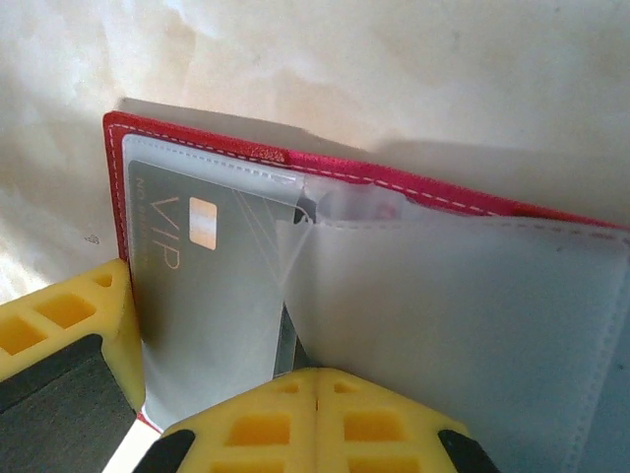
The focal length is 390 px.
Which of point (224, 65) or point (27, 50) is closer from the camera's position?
point (224, 65)

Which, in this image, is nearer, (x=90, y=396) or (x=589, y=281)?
(x=589, y=281)

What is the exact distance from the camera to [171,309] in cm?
10.6

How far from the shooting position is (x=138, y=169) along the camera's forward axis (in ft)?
0.323

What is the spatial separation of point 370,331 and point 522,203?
0.038 metres

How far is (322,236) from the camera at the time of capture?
0.078m

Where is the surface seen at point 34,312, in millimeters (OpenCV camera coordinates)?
(-63, 16, 86)

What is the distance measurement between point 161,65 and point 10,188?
95 millimetres

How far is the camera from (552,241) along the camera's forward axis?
0.205 feet

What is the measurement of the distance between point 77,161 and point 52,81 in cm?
2.4

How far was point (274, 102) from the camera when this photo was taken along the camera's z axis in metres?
0.082

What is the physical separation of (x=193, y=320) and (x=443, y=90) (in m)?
0.081

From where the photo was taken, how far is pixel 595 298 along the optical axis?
62 mm

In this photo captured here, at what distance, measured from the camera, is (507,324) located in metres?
0.069

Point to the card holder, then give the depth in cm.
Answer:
(116, 197), 11.0 cm

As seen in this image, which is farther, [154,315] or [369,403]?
[154,315]

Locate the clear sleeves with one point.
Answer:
(442,314)

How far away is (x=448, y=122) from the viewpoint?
6.7 cm

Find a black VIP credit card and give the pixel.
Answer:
[192, 266]

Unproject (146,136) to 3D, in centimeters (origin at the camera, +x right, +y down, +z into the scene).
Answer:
(-4.3, -2.6, 9.7)
